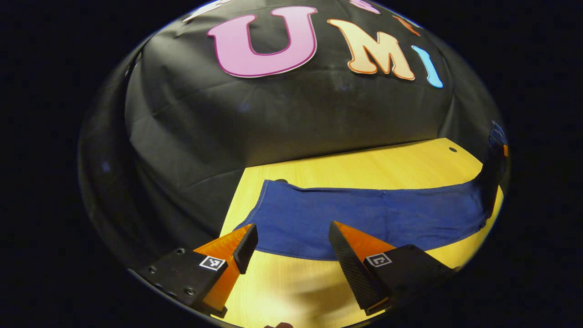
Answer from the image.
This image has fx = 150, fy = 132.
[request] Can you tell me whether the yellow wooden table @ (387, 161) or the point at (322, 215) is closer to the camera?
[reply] The point at (322, 215)
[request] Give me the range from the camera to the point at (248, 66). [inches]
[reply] 11.8 in
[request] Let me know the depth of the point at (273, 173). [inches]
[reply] 19.1 in
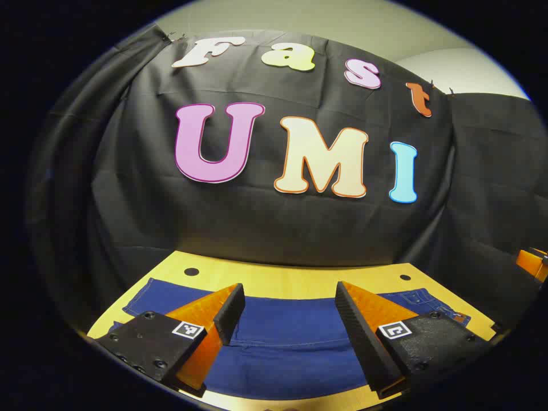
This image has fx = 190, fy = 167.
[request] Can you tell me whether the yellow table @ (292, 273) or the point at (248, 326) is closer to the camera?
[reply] The point at (248, 326)
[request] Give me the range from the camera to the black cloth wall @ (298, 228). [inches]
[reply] 26.3 in
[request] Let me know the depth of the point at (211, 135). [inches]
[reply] 22.9 in
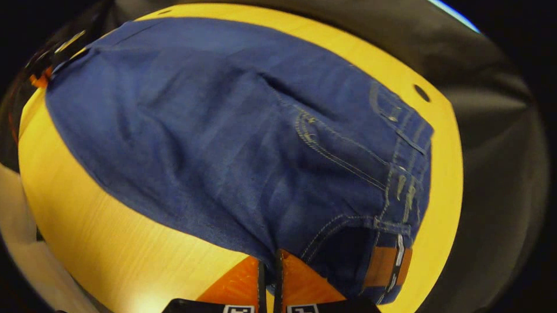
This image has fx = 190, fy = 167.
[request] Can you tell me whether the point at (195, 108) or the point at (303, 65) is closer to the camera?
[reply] The point at (195, 108)
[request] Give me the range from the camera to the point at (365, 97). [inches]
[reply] 8.5 in
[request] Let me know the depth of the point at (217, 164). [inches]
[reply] 5.9 in
